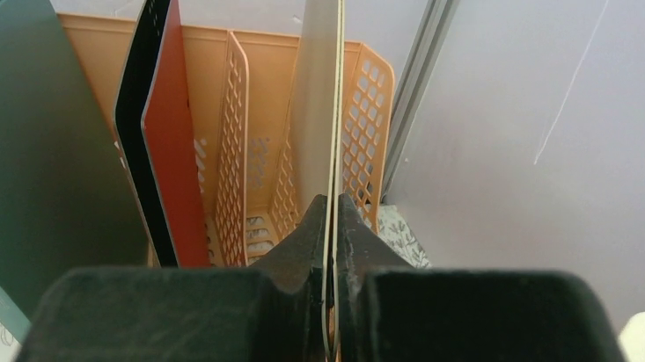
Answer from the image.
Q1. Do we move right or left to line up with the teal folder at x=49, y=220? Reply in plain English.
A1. To grasp the teal folder at x=49, y=220, the jaws have to slide left.

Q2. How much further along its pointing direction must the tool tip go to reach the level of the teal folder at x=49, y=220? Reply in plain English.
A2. The teal folder at x=49, y=220 lies ahead of the gripper tips, along the gripper axis, by 1.4 in.

